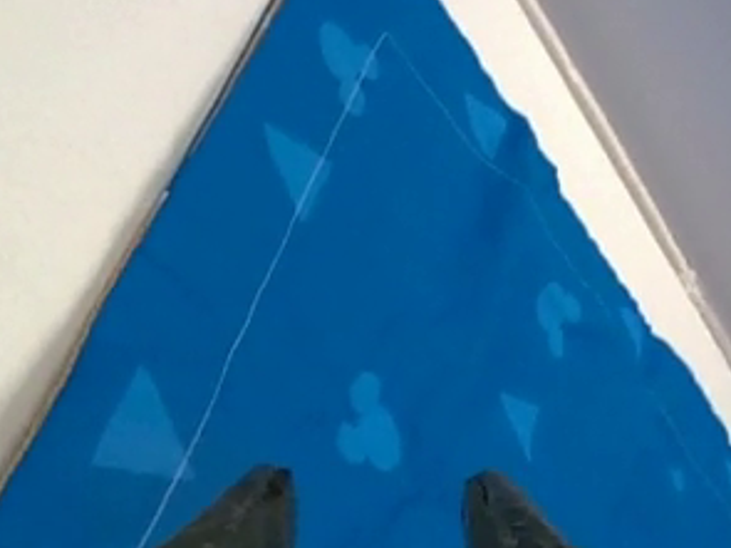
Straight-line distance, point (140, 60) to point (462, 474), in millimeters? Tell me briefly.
In the real scene, point (140, 60) and point (462, 474) are separated by 185mm, point to point.

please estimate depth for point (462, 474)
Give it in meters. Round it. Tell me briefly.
The estimated depth of point (462, 474) from the camera is 0.36m.

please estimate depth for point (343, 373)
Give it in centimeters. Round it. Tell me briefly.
Along the camera's viewing axis, point (343, 373) is 32cm out.

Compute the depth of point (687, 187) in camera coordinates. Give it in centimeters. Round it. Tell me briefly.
The estimated depth of point (687, 187) from the camera is 60cm.

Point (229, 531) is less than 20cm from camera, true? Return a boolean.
True

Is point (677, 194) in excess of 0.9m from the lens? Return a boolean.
False

